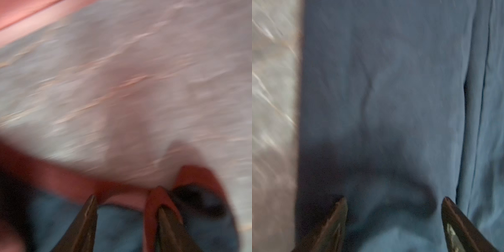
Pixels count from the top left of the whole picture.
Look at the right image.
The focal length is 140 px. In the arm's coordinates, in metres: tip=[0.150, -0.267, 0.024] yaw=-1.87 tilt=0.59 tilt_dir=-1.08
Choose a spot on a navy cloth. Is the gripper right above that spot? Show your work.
Navy cloth: at (390, 98)
Spot straight below the gripper: (383, 194)
Error right in the picture ≈ 0.002 m
Error up in the picture ≈ 0.068 m
Picture right, in the arm's axes = (cos(yaw), sin(yaw)) = (cos(-1.87), sin(-1.87)) = (-0.295, -0.956)
Picture up, in the arm's axes = (-sin(yaw), cos(yaw)) = (0.956, -0.295)
Move = error right × picture right + error up × picture up = 0.002 × (-0.295, -0.956) + 0.068 × (0.956, -0.295) = (0.064, -0.022) m
Target = tip + move = (0.150, -0.267) + (0.064, -0.022) = (0.214, -0.289) m
Length of the move = √(0.064² + (-0.022)²) = 0.068 m
Lined up (within 0.02 m)? 0.068 ≥ 0.02, so no
